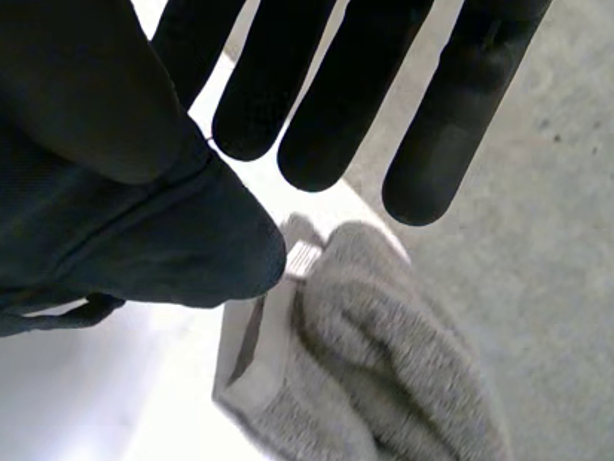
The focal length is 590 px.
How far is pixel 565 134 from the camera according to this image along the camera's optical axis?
0.672m

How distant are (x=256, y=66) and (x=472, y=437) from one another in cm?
24.9

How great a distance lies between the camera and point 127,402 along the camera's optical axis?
0.237 meters

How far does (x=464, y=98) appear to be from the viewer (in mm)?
121

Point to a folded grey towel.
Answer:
(406, 420)

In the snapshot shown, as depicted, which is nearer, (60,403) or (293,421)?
(60,403)

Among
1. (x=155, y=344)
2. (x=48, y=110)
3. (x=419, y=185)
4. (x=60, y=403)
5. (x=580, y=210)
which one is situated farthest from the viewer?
(x=580, y=210)

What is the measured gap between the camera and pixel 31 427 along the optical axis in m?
0.196

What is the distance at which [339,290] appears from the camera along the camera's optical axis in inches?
12.04

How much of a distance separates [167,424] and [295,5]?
0.187 metres

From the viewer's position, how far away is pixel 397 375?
317 mm

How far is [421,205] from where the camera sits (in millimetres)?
126

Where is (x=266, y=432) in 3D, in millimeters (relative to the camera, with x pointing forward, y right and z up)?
(277, -19, -94)

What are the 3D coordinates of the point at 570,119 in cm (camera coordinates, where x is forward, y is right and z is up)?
(66.4, 28.2, 12.1)

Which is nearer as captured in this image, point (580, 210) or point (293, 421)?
point (293, 421)

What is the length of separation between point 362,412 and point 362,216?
36.3cm

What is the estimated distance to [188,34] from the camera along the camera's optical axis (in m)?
0.130

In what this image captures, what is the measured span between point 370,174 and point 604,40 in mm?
274
